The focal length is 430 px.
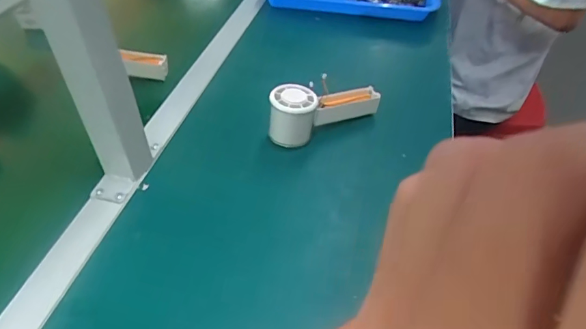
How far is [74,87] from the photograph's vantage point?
42.2cm

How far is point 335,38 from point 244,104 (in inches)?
7.78

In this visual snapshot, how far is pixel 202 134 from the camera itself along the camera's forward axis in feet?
1.820

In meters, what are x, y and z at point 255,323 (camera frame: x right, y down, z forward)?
(-0.035, 0.147, 0.400)

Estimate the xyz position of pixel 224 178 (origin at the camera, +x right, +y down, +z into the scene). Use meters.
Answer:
(-0.081, 0.016, 0.508)

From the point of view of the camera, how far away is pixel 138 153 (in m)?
0.489

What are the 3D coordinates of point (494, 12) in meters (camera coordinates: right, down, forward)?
(0.391, -0.295, 0.839)

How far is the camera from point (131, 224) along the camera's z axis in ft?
1.487

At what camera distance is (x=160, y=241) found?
0.445 meters

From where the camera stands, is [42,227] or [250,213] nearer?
[250,213]

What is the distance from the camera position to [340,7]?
754 millimetres

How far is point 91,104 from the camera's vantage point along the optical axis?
1.421 ft

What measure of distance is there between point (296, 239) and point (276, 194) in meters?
0.062

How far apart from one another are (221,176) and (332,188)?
13.1cm

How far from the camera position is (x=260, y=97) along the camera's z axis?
2.140ft

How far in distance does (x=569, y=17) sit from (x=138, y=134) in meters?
0.704

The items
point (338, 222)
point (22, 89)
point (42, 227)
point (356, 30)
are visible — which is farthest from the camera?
point (22, 89)

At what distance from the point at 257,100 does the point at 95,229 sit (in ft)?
0.979

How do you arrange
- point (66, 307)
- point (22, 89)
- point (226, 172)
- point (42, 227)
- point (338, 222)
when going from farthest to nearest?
point (22, 89), point (42, 227), point (226, 172), point (338, 222), point (66, 307)

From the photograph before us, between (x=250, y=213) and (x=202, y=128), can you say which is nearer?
(x=250, y=213)

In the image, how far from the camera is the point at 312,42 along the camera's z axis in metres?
0.710

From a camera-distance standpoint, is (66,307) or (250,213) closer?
(66,307)

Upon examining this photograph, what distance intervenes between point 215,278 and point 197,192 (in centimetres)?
11.1
